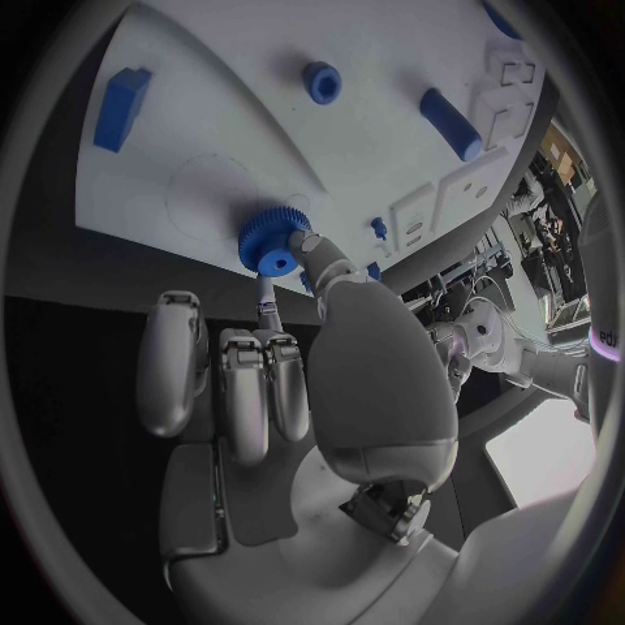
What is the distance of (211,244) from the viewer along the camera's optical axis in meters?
0.12

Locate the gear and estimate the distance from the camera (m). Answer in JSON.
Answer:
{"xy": [275, 238], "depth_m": 0.122}

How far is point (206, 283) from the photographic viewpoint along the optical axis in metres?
0.17

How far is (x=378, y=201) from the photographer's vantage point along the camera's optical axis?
0.15m

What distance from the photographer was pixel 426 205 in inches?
6.18

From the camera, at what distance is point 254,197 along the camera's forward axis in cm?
10.7

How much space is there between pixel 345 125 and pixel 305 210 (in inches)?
2.68

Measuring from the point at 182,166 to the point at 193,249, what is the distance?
6.3 cm

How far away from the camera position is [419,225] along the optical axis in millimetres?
194

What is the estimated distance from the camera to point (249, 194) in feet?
0.34

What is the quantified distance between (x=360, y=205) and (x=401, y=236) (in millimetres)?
96

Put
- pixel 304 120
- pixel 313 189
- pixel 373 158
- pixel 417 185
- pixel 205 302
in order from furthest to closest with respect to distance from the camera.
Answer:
pixel 205 302 > pixel 417 185 > pixel 313 189 > pixel 373 158 > pixel 304 120

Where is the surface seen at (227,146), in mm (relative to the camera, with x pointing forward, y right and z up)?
(71, -43, 71)

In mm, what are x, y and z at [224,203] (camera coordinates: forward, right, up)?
(101, -56, 59)

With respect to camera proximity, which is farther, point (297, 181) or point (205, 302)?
point (205, 302)

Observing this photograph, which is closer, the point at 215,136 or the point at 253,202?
the point at 215,136

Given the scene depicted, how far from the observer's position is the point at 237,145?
0.240ft

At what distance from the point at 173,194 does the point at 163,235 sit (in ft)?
0.10
